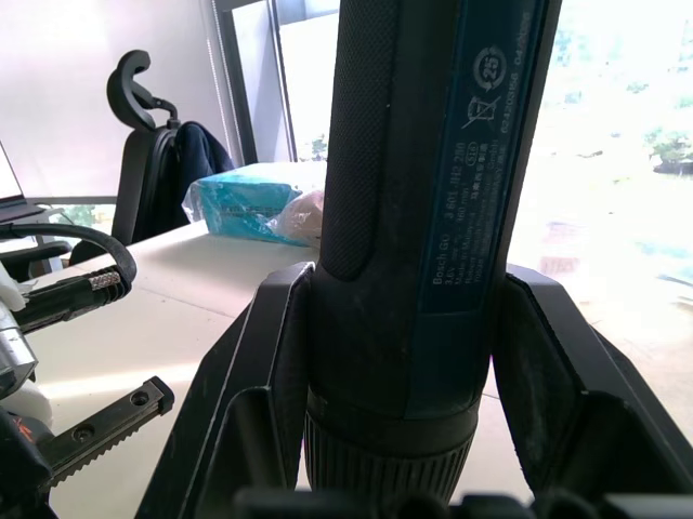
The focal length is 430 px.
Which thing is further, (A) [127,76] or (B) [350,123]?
(A) [127,76]

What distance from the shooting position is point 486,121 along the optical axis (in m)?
0.062

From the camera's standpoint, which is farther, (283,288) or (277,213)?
(277,213)

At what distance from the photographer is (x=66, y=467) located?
141mm

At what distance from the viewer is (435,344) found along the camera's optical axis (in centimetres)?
7.2

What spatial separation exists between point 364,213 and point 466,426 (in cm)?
4.7

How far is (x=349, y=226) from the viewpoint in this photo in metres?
0.071

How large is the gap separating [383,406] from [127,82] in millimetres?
1053

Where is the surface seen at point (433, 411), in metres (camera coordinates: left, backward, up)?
(-0.016, -0.078, -0.028)

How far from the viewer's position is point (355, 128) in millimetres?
67

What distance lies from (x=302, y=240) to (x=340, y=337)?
1.552ft

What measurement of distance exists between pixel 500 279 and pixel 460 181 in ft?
0.070

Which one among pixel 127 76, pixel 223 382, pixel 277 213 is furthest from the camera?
pixel 127 76

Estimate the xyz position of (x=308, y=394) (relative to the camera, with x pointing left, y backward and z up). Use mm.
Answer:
(8, -86, -28)

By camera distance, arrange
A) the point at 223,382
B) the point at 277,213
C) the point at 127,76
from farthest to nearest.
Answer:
the point at 127,76 > the point at 277,213 > the point at 223,382

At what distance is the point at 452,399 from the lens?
0.078m

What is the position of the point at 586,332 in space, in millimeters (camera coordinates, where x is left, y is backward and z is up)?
(-37, -65, -12)

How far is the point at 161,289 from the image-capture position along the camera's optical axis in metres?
0.482

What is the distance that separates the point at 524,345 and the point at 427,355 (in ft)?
0.052

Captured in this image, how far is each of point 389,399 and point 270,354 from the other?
26 millimetres

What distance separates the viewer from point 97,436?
15.0cm

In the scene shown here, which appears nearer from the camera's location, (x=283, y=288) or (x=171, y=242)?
(x=283, y=288)

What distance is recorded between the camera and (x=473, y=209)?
6.6 centimetres
